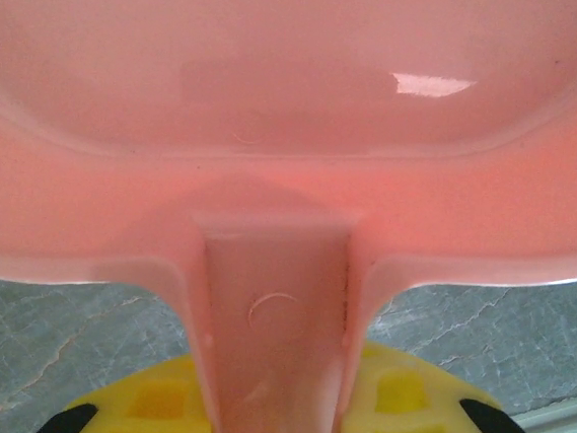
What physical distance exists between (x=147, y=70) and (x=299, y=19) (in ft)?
0.097

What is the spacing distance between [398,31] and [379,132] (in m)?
0.018

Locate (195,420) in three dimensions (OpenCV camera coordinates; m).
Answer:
(-0.014, 0.031, 0.061)

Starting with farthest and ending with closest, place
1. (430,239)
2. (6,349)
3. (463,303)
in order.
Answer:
(463,303), (6,349), (430,239)

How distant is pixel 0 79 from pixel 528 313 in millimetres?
407

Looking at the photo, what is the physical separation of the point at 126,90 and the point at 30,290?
0.262m

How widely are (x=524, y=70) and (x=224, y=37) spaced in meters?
0.054

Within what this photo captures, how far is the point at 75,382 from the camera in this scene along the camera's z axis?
0.939 feet

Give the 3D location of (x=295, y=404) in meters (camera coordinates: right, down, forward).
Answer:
(0.001, 0.034, 0.072)

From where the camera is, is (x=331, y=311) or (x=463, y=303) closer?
(x=331, y=311)

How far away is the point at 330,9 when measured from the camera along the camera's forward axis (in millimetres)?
69

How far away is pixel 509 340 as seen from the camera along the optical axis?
0.357m

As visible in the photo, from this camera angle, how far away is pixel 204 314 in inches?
2.37

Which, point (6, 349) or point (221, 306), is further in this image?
point (6, 349)

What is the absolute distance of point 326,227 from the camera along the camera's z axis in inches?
2.29

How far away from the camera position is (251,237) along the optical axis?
5.8 cm

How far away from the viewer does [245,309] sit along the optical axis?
0.207 feet

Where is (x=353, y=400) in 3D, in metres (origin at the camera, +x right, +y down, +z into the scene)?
(0.010, 0.030, 0.065)

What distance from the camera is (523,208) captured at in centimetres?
6.2

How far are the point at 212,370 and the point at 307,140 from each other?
44mm

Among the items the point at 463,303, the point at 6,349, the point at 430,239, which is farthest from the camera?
the point at 463,303

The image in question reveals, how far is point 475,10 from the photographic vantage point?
0.223ft
